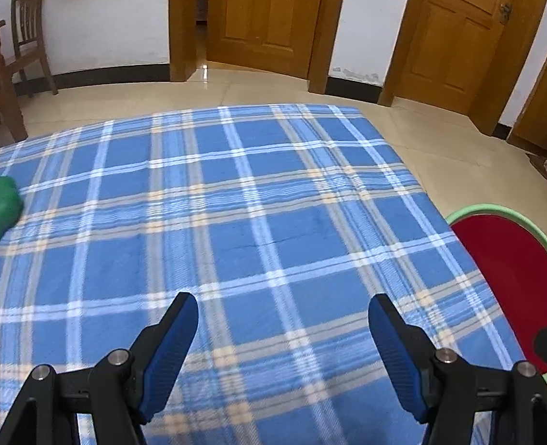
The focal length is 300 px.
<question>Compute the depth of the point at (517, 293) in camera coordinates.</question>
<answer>33 cm.</answer>
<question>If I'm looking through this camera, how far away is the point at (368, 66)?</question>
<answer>Approximately 152 cm.</answer>
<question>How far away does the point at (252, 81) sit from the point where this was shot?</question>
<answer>That's 172 cm.</answer>
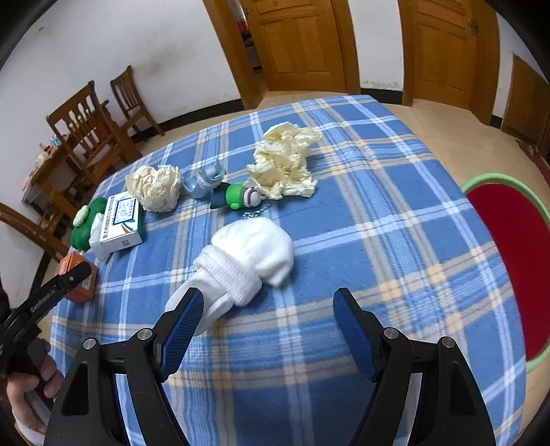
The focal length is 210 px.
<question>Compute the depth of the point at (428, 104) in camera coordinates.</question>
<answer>116 cm.</answer>
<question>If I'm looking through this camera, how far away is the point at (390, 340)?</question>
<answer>Approximately 7 cm.</answer>
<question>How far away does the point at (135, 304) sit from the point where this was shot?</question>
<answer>That's 16 cm.</answer>
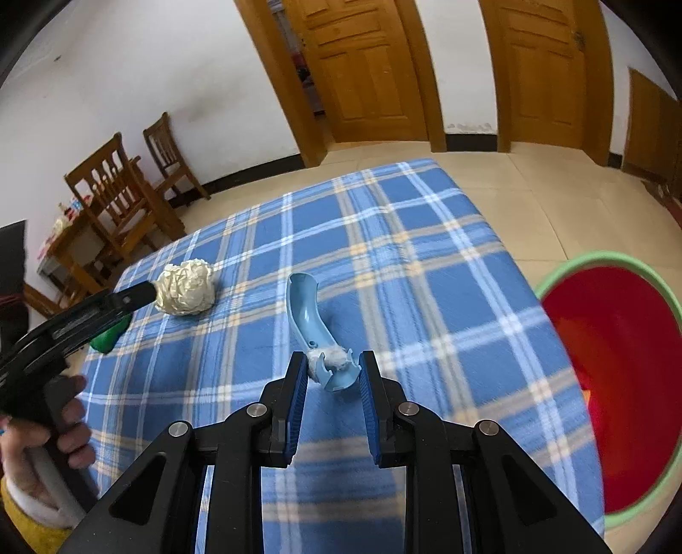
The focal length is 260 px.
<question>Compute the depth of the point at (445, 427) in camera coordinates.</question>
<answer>7 cm.</answer>
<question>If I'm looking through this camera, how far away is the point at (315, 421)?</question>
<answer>Approximately 14 cm.</answer>
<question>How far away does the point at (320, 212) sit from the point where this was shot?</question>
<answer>That's 27 cm.</answer>
